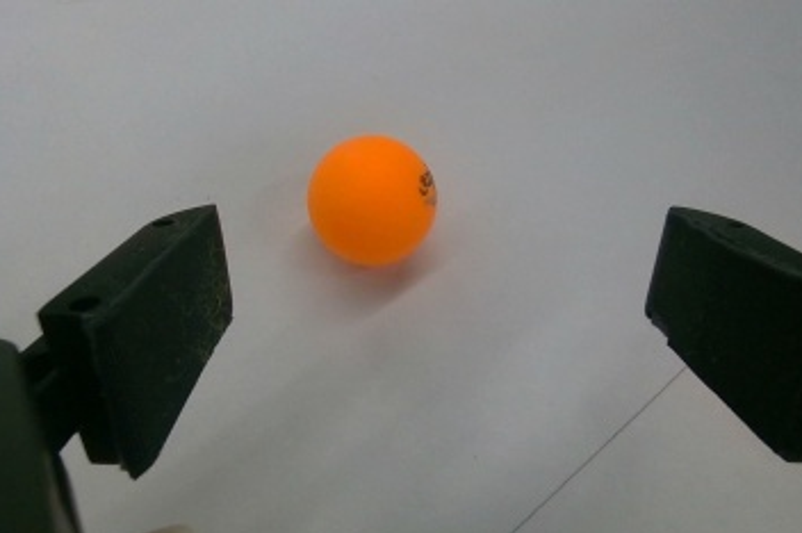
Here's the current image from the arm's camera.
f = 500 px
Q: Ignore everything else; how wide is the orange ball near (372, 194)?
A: A gripper closing on the orange ball near (372, 194) needs an opening of about 1.4 inches.
